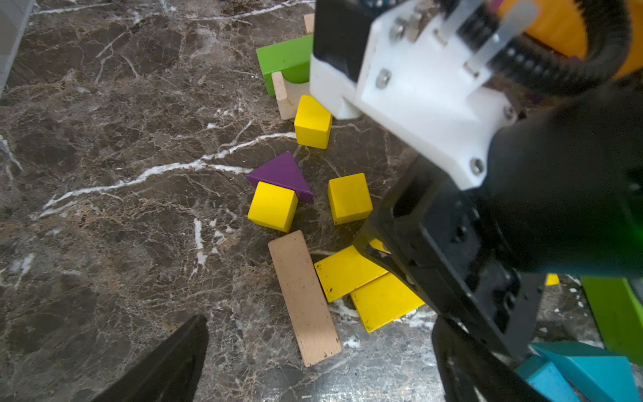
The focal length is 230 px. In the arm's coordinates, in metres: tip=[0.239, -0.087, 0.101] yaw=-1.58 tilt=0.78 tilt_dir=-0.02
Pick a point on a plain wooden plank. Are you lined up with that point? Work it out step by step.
Plain wooden plank: pixel (315, 332)
Going straight down, the gripper lands at: (318, 304)
Offset right in the image ≈ -0.002 m
Offset up in the image ≈ -0.018 m
Image right, in the arm's axes = (cos(yaw), sin(yaw)) = (cos(-1.58), sin(-1.58)) = (-0.009, -1.000)
Image up, in the arm's axes = (-sin(yaw), cos(yaw)) = (1.000, -0.009)
Move = offset right * image right + offset up * image up = -0.002 * (-0.009, -1.000) + (-0.018) * (1.000, -0.009) = (-0.018, 0.002) m
Target = tip + move = (0.239, -0.087) + (-0.018, 0.002) = (0.221, -0.085) m
Distance to move = sqrt((-0.018)^2 + 0.002^2) = 0.018 m
Lined up (within 0.02 m)? 0.018 < 0.02, so yes
